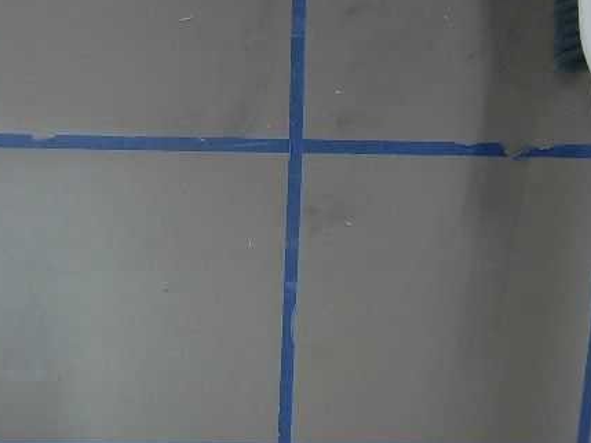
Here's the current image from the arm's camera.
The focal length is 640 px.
how far away is the spot at (212, 304) from the camera in this shot
I need it in inches.
=> 18.9
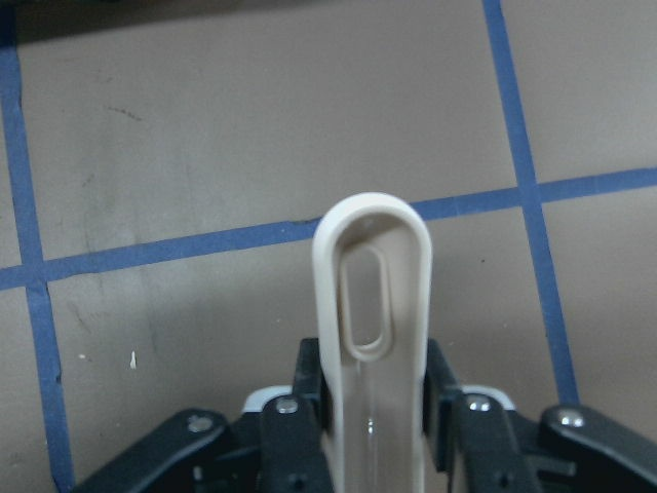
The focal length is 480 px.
how far away is the spot at (465, 255) from the camera in this shot
I need it in inches.
=> 9.1
